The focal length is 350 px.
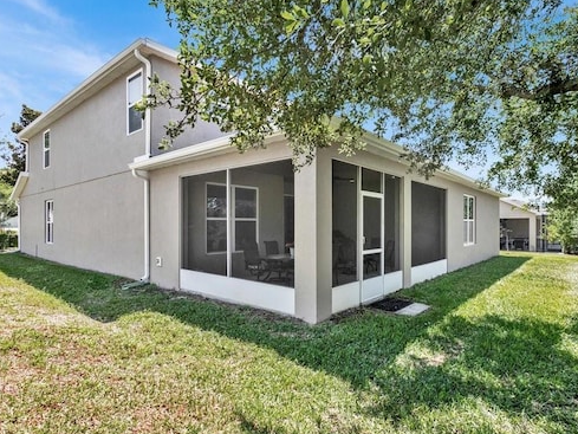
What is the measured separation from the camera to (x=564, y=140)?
503 cm

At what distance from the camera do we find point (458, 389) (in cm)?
343

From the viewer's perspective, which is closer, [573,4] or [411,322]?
[573,4]

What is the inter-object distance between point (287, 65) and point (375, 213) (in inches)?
178

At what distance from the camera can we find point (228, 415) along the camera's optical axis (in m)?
3.02

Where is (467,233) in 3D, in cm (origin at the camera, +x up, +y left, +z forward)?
(-62, -661, 1281)

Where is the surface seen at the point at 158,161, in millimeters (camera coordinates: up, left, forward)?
(1244, 2920, 8129)

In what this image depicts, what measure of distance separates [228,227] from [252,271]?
110 centimetres

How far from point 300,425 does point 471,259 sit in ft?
39.5

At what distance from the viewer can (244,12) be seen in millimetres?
3187

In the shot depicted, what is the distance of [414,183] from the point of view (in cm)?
911

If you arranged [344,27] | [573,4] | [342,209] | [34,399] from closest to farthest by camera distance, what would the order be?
[344,27]
[34,399]
[573,4]
[342,209]

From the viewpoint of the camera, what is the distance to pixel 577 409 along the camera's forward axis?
3.06 metres

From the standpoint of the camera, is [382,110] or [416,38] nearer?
[416,38]

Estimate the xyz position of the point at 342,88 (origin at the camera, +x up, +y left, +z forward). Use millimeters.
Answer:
(1286, -538, 3564)

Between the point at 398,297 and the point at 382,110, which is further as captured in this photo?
the point at 398,297

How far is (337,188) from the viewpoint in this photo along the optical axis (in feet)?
22.0

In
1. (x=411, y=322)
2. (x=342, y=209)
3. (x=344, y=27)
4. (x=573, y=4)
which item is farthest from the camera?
(x=342, y=209)

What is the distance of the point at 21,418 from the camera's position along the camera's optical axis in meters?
3.03

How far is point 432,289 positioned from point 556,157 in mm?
3911

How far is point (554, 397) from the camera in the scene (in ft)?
10.7

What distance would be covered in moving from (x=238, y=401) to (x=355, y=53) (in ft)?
11.0

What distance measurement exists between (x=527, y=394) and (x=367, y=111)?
3804 millimetres
